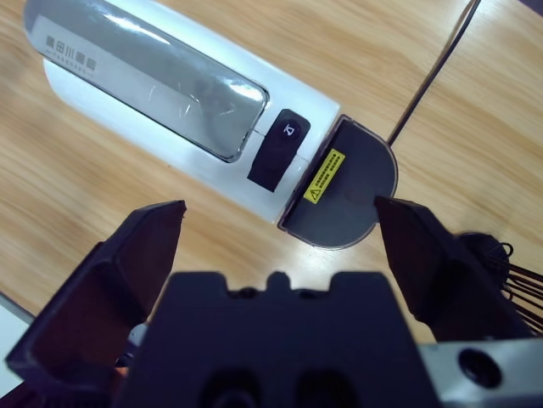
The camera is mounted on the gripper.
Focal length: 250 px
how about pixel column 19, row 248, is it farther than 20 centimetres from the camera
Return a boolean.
true
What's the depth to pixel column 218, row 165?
16 centimetres
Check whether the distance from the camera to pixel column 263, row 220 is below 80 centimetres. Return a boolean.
true
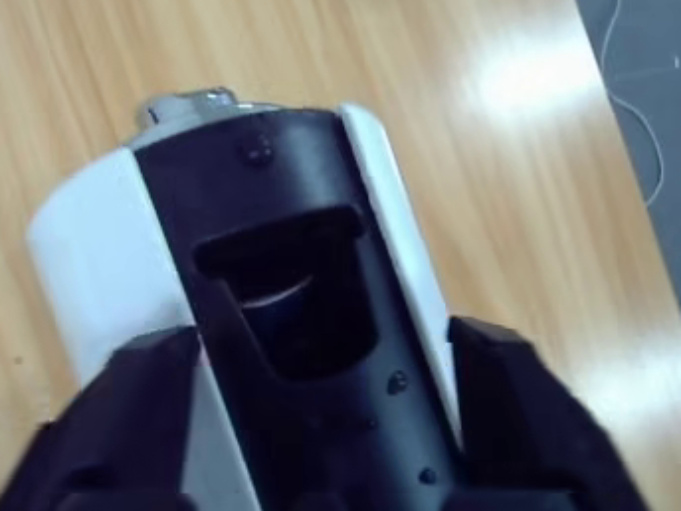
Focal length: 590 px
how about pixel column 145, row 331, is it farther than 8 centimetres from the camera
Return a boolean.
true
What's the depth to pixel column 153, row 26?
37 centimetres
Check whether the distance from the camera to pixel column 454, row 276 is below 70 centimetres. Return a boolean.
true
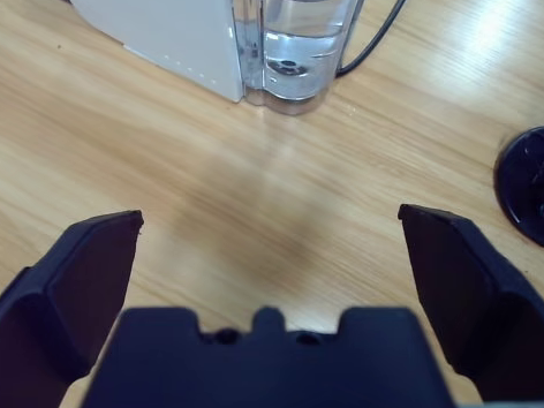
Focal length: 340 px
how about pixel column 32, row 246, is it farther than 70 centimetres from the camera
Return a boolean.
false
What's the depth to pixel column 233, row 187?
30 centimetres
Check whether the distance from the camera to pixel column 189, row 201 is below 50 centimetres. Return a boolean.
true
